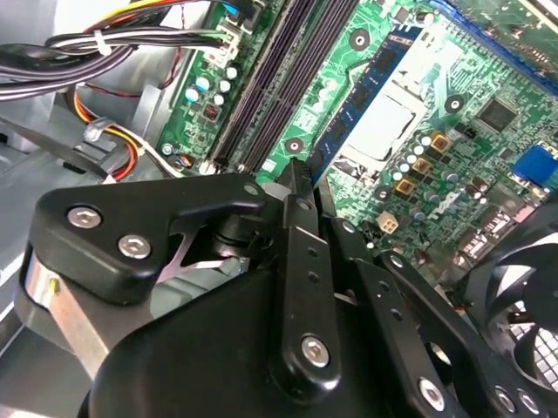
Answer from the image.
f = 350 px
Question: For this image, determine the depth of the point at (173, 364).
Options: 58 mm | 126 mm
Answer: 58 mm

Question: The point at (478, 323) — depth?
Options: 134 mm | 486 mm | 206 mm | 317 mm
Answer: 206 mm

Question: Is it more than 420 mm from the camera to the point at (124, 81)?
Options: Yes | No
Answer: No

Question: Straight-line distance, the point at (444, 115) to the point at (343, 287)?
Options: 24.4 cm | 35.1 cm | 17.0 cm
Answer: 17.0 cm

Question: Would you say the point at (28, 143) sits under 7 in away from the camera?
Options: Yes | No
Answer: No

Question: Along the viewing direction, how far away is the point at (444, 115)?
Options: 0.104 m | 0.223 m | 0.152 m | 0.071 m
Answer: 0.223 m

